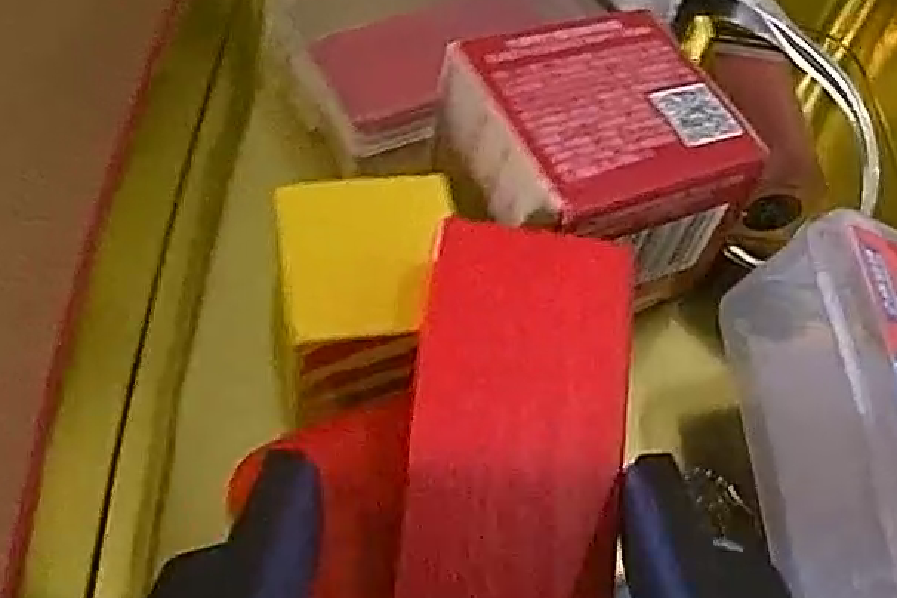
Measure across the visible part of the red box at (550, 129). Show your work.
Actual span ≈ 5.7 cm
Endpoints: (440, 135), (741, 119)
Span in the image = √((741 − 440)² + (135 − 119)²) = 301 px
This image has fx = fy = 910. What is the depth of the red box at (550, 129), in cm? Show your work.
Distance = focal length × actual span ÷ span in the image = 910 × 5.7 ÷ 301 = 17.2 cm
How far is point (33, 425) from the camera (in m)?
0.167
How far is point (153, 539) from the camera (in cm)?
15.1
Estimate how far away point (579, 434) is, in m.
0.121
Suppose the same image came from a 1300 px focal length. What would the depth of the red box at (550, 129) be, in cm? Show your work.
Distance = focal length × actual span ÷ span in the image = 1300 × 5.7 ÷ 301 = 24.6 cm
